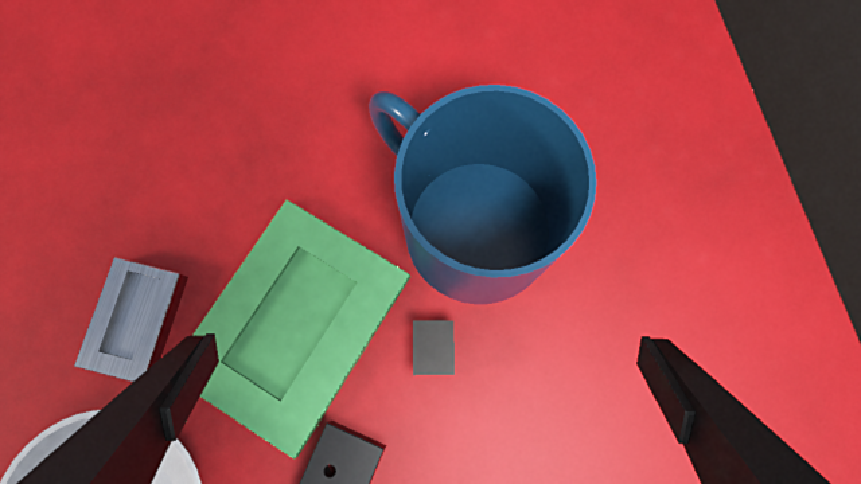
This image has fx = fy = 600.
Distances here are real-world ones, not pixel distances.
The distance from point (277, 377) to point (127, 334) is 8.7 centimetres.
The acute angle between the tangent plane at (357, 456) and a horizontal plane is 0 degrees.
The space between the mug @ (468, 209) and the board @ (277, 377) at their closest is 0.5 centimetres.
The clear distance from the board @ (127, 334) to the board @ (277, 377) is 0.9 centimetres.
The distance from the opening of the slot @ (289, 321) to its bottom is 0.4 centimetres.
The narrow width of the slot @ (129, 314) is 1.9 centimetres.
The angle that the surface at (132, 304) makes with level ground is 0 degrees.
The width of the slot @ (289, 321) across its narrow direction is 4.0 centimetres.
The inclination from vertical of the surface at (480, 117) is 0 degrees.
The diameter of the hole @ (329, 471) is 0.7 centimetres.
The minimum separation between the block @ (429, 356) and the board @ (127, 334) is 13.4 centimetres.
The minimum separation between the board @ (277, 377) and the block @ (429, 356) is 1.6 centimetres.
